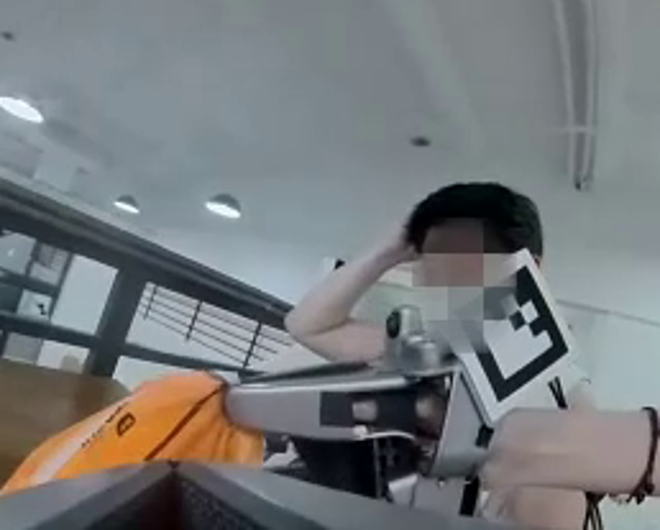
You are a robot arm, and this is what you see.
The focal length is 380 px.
> Say how far pixel (144, 44) is from pixel (369, 446). (in cm)
around 394 centimetres
> Along the viewing direction, how far away is pixel (8, 147) (cm)?
around 436 centimetres
> Let me know whether pixel (26, 3) is farther from the camera than 99 centimetres.
yes
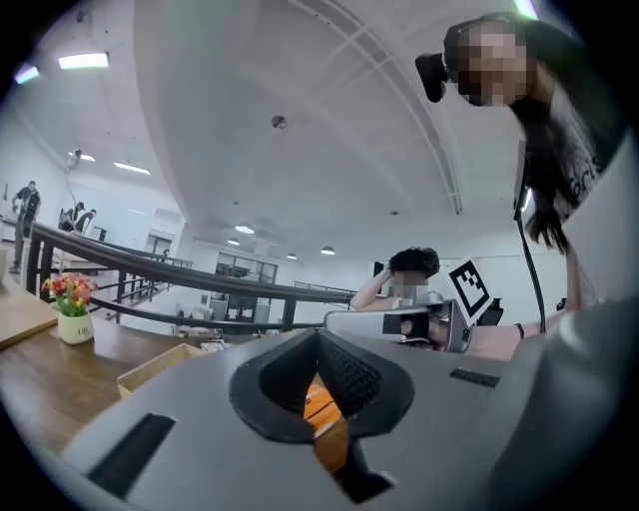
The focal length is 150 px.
> Say how far pixel (288, 186) is from pixel (322, 160). (in cm)
around 108 centimetres
> Along the viewing direction, how far away is pixel (351, 223) (cm)?
around 435 centimetres
> Let me know whether pixel (303, 219) is farther from the camera than 800 centimetres.
no
